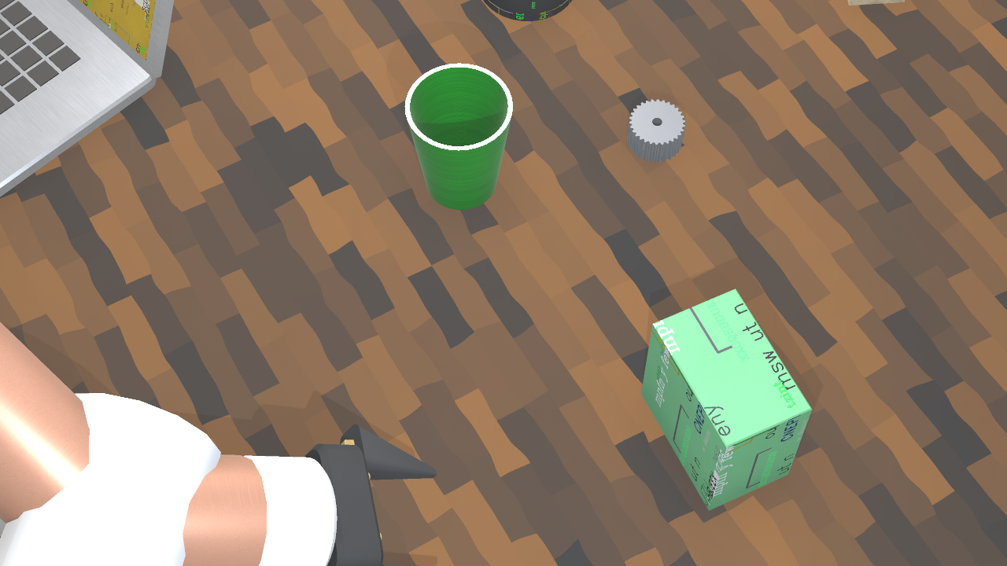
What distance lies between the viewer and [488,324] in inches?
42.38

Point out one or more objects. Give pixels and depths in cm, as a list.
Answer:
- cup [459,120]: 111.7 cm

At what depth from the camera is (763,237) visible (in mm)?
1111

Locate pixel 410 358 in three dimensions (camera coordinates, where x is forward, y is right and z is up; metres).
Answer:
(1.063, -0.060, -0.049)

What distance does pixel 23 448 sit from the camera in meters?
0.764

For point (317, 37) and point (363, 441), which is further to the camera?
point (317, 37)

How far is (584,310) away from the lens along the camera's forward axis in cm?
108.2

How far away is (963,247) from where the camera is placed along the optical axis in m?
1.108

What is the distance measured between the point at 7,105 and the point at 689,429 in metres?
0.526

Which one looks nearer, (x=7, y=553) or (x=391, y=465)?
(x=7, y=553)

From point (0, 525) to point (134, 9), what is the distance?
0.371 meters

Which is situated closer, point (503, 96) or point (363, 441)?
point (363, 441)

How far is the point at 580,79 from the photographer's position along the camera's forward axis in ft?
3.864

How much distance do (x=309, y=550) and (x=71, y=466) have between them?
0.129 meters

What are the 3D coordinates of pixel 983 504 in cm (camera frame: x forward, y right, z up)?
(101.4, 29.3, -13.5)

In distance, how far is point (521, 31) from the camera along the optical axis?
1200 mm

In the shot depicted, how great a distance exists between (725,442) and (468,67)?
30.9cm

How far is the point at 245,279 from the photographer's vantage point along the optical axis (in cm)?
109.3
